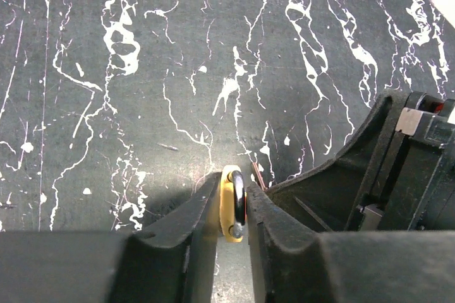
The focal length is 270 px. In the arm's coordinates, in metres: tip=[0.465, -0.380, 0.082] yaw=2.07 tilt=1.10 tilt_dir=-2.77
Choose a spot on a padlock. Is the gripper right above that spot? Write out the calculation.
Padlock: at (229, 211)
Going straight down, the gripper lands at: (225, 188)
Offset right in the image ≈ 0.003 m
Offset up in the image ≈ -0.014 m
Image right, in the arm's axes = (cos(yaw), sin(yaw)) = (cos(2.07), sin(2.07)) = (-0.479, 0.878)
Image up, in the arm's axes = (-sin(yaw), cos(yaw)) = (-0.878, -0.479)
Move = offset right × image right + offset up × image up = 0.003 × (-0.479, 0.878) + (-0.014) × (-0.878, -0.479) = (0.011, 0.009) m
New position = tip + move = (0.465, -0.380) + (0.011, 0.009) = (0.476, -0.371) m
Distance to move = √(0.011² + 0.009²) = 0.014 m
Lined up (within 0.02 m)? 0.014 < 0.02, so yes
